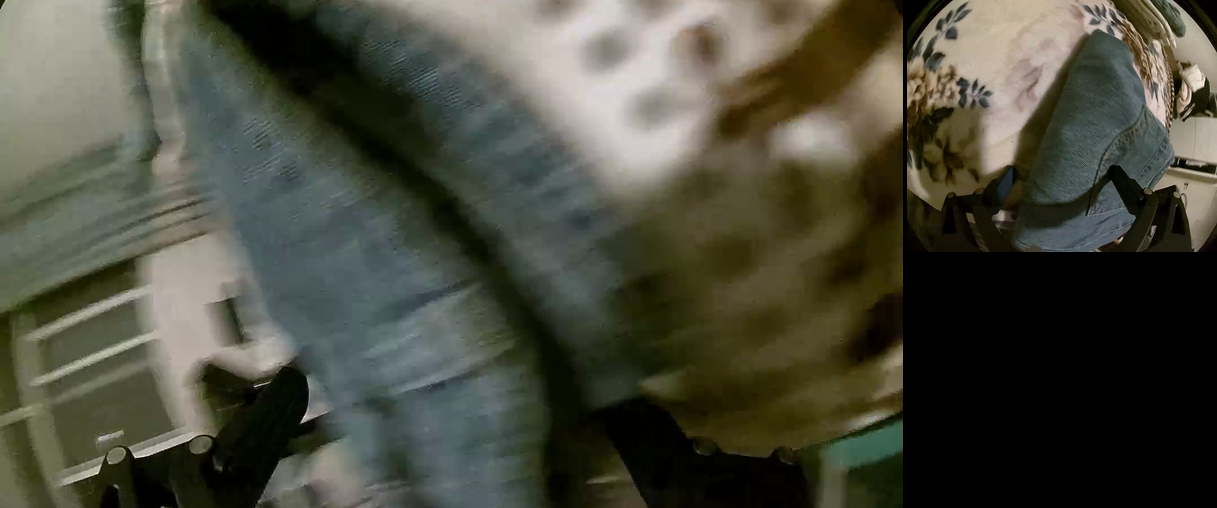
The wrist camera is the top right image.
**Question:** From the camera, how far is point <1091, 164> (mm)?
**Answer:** 76 mm

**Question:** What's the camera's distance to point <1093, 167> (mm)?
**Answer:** 77 mm

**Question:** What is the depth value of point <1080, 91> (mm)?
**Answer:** 74 mm

